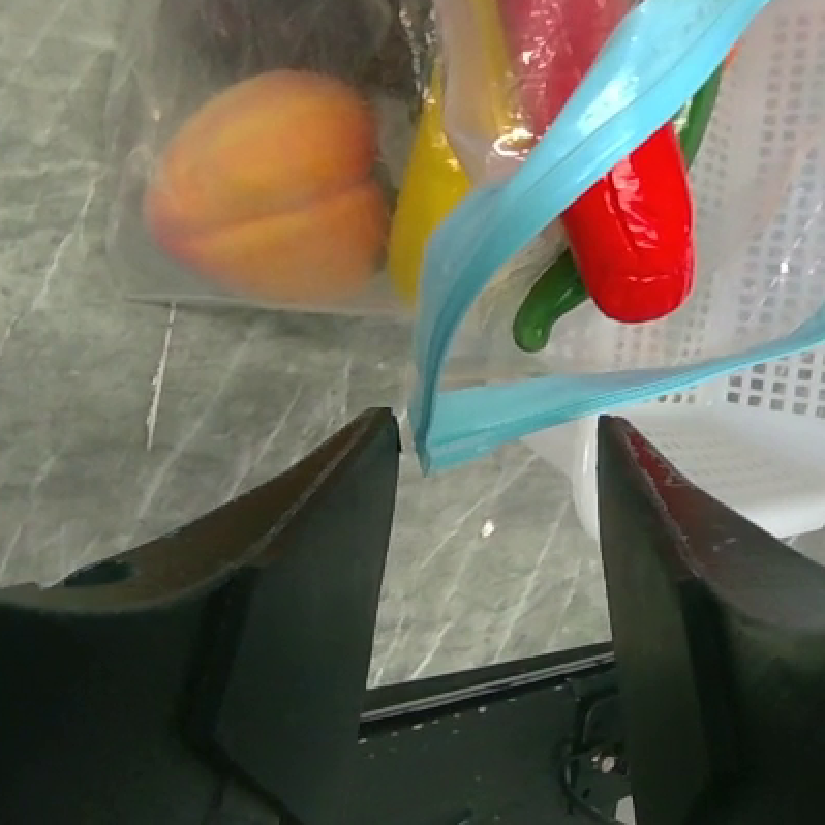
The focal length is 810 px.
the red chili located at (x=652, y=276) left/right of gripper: right
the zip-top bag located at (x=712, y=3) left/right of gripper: right
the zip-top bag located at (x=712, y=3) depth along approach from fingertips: 4.5 cm
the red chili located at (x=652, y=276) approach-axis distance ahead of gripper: 4.1 cm
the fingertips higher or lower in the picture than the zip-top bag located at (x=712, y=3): lower
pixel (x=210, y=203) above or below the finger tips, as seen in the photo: above
